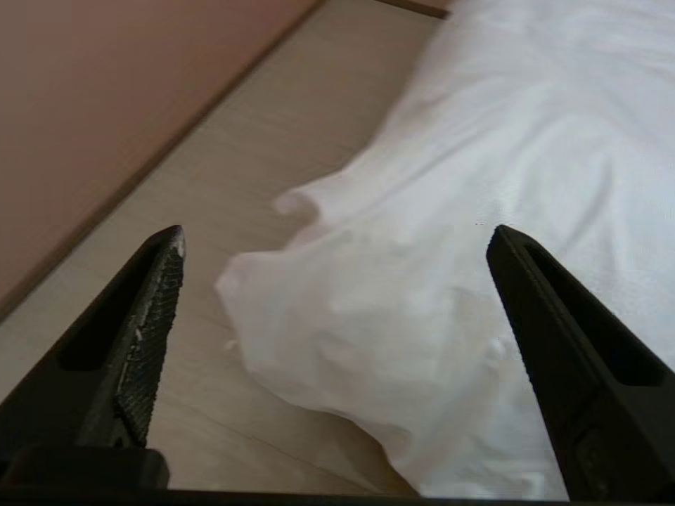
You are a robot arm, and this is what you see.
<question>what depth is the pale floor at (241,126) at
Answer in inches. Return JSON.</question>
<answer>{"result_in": 57.7}</answer>
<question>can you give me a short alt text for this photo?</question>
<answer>A black gripper reaches toward a rumpled white cloth over a pale wood-look surface.</answer>
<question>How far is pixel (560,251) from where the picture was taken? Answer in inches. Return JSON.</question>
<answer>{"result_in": 19.3}</answer>
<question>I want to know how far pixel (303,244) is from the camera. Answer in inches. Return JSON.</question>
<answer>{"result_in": 21.5}</answer>
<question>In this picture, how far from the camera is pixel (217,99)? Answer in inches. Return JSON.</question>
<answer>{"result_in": 59.2}</answer>
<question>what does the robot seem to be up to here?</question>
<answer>probably handling or tidying white fabric</answer>
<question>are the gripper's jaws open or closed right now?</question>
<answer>they're open</answer>
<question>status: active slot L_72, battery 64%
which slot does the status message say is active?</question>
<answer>the active slot is L_72.</answer>
